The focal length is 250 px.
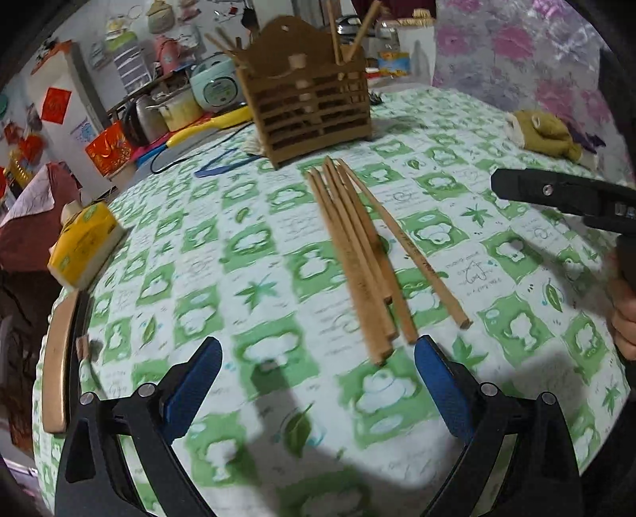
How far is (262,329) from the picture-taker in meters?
0.143

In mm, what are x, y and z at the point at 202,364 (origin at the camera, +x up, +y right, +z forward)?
(-40, -50, 91)

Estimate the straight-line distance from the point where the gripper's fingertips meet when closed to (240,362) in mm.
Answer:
49

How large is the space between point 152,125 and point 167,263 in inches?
34.75

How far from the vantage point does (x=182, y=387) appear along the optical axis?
7.2 centimetres

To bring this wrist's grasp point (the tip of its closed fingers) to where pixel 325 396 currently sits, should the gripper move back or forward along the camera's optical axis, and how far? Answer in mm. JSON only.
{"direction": "back", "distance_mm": 19}

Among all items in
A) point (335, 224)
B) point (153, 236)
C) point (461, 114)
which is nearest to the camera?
point (335, 224)

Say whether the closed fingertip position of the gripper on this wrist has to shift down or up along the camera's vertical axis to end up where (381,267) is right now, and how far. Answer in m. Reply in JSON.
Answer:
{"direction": "up", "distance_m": 0.037}

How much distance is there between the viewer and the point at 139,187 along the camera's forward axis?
1.313 feet

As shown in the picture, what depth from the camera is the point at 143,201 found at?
328 mm

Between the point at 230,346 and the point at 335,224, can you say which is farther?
the point at 335,224

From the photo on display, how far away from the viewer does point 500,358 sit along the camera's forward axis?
0.101 m

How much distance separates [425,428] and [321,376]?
0.197ft

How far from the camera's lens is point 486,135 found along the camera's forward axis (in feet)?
0.885

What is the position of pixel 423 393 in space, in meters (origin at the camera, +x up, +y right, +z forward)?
(-0.060, 0.051, 0.102)

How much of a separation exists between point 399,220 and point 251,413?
169mm

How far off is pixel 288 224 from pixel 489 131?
1.200 ft

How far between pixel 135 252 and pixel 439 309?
30.8 cm

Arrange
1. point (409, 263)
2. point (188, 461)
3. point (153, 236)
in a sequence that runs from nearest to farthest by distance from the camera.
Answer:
point (188, 461), point (409, 263), point (153, 236)

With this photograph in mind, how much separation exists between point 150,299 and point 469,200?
29.6 centimetres

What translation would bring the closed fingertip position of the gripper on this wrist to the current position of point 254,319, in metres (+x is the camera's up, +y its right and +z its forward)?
(0.004, -0.040, 0.018)

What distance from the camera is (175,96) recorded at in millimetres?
590

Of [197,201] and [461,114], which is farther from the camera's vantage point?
[461,114]

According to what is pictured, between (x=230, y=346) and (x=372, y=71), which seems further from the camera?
(x=372, y=71)

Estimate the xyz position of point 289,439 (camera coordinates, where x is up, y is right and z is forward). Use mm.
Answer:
(-82, -14, 98)

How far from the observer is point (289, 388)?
0.384ft

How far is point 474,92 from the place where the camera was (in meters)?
0.466
